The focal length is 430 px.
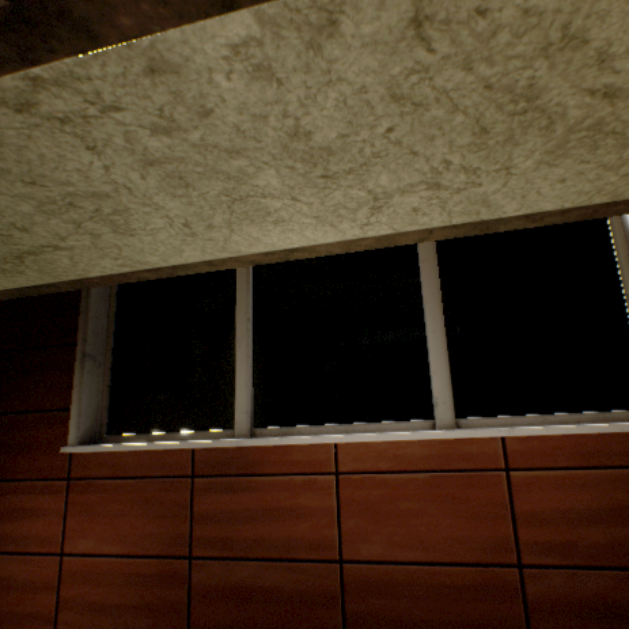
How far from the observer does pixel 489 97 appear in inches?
62.9

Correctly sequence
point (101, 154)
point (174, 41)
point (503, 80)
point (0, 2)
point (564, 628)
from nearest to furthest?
point (0, 2), point (174, 41), point (503, 80), point (101, 154), point (564, 628)

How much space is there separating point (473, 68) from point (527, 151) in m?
0.63

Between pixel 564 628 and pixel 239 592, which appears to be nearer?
pixel 564 628

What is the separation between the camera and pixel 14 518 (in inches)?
129

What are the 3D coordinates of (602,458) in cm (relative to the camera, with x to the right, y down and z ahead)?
(159, 79, 233)

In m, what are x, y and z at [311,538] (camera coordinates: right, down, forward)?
(-0.01, 1.38, 2.66)

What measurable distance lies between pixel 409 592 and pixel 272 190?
2344 mm

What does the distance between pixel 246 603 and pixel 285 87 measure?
9.31 feet

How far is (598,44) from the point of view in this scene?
1377 mm

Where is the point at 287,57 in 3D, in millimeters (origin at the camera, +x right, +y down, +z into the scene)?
(-85, -825, 1409)

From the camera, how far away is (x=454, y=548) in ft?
7.97

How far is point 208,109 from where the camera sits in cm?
163

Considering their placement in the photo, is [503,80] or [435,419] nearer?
[503,80]

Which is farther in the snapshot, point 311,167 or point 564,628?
point 564,628

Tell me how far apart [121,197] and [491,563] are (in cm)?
277

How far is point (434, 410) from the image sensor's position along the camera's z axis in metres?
2.74

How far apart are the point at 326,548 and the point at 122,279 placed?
2.41 m

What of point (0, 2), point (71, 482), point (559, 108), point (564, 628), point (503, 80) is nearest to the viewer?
point (0, 2)

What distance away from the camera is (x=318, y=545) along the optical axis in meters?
2.64

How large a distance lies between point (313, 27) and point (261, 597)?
2938mm

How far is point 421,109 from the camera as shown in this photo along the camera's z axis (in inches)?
65.1

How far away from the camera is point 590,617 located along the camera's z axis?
86.0 inches
